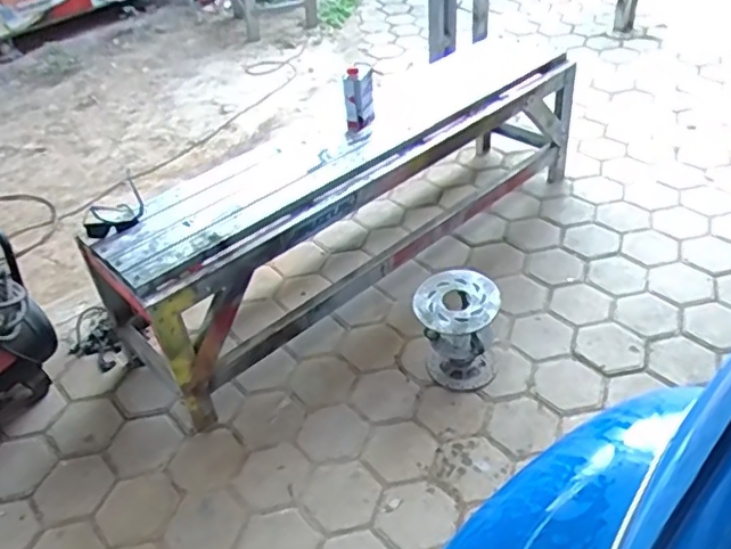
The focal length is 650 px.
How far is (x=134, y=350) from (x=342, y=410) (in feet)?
2.198

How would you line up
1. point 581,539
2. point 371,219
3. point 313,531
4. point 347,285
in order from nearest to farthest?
point 581,539, point 313,531, point 347,285, point 371,219

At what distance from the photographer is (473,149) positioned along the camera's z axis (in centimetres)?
269.6

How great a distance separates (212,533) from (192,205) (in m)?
0.832

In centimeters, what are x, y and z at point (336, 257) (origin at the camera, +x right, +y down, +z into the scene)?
(-10.6, -6.0, 238.7)

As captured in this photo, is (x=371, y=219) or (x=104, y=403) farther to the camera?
(x=371, y=219)

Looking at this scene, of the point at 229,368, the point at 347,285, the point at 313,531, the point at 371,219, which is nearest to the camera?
the point at 313,531

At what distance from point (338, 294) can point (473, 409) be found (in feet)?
1.743

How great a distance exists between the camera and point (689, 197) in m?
2.408

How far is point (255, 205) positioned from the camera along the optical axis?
68.98 inches

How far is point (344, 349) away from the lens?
2025 mm

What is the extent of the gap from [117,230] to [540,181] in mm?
1532

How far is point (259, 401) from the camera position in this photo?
1904mm

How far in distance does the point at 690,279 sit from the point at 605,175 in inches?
23.35

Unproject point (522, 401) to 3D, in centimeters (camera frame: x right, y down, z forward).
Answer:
(44.2, 35.8, 184.0)

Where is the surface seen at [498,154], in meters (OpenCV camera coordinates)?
(0.574, -0.520, 2.821)

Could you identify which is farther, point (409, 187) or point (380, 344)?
point (409, 187)

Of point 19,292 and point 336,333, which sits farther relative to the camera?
point 336,333

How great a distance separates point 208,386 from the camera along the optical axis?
5.915ft

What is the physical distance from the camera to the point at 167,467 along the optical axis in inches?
70.39

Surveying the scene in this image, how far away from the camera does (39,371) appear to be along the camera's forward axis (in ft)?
6.458

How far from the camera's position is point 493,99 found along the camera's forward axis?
212.3 cm

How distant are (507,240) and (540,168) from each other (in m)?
0.318
